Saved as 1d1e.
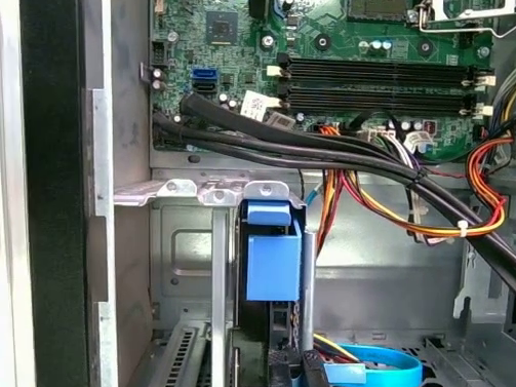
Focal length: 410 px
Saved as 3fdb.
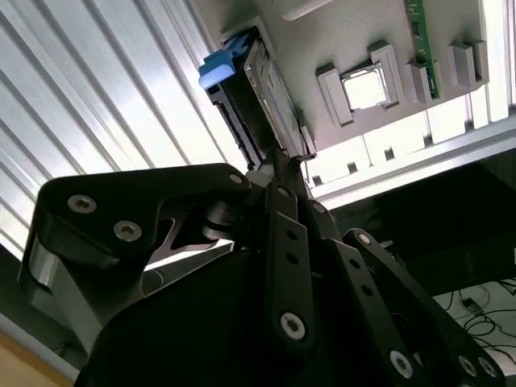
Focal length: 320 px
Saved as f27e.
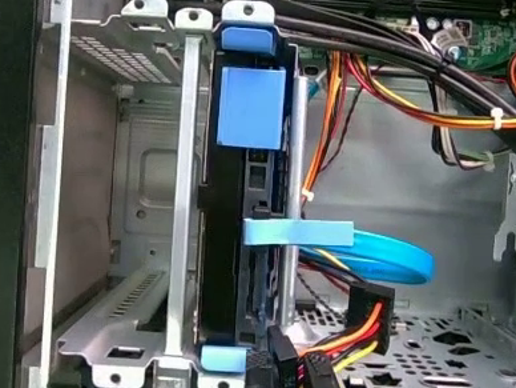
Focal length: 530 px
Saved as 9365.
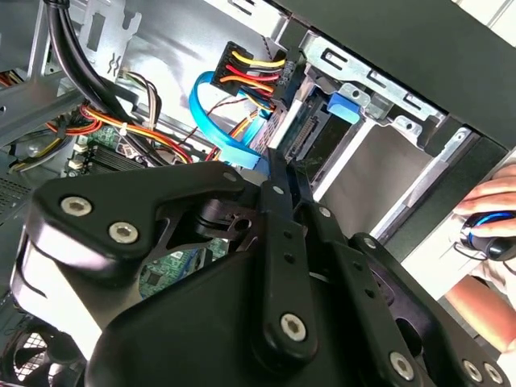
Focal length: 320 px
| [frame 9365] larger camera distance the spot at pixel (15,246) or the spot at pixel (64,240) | the spot at pixel (15,246) |
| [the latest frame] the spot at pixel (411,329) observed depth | 9.6 centimeters |
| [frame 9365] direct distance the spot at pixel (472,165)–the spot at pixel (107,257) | 17.7 centimeters |
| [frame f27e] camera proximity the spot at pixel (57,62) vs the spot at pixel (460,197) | the spot at pixel (57,62) |
